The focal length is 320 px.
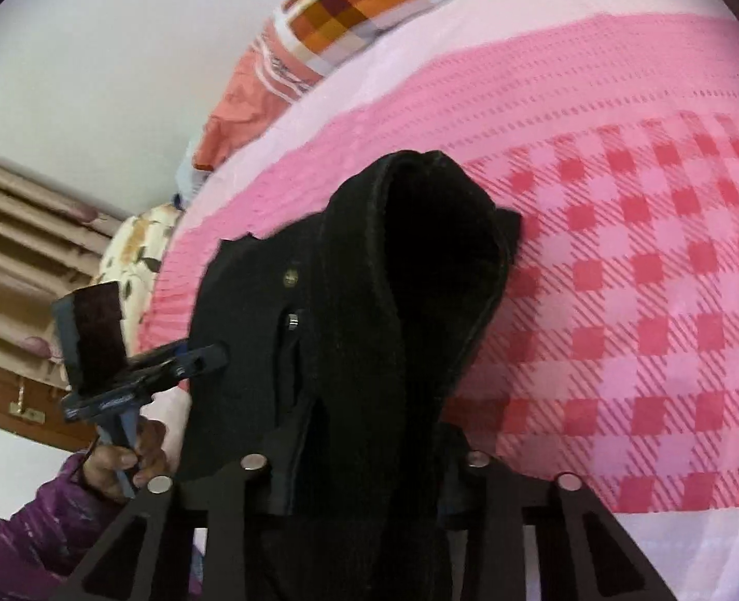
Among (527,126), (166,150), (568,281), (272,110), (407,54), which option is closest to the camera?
(568,281)

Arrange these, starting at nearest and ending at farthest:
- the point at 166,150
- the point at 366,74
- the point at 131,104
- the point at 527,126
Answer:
the point at 527,126, the point at 366,74, the point at 131,104, the point at 166,150

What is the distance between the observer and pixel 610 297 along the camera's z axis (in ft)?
0.293

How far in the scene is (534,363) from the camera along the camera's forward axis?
102 millimetres

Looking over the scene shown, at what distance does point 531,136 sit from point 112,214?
143.0 cm

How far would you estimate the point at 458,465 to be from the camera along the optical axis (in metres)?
0.076

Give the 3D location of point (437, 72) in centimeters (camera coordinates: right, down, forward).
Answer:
(5.5, -17.9, 19.9)

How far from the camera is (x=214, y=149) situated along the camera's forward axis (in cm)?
53.5

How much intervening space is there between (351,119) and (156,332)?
0.511 metres

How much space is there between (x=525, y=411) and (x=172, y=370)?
0.215 metres

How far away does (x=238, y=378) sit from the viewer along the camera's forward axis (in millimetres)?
185

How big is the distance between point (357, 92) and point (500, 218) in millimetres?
246

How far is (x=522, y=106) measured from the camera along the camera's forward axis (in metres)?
0.138

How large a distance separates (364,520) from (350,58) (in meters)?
0.475

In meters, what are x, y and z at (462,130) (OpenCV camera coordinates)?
(0.055, -0.099, 0.162)

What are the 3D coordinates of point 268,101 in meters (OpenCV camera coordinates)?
(-0.154, -0.312, 0.410)

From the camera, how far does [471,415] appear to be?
11.1 centimetres

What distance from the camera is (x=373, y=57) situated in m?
0.294

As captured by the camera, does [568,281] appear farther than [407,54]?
No

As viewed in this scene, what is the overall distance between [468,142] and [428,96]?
0.245 feet

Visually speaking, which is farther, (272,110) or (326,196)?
(272,110)

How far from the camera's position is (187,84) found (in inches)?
19.78

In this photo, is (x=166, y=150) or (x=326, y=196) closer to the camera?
(x=326, y=196)
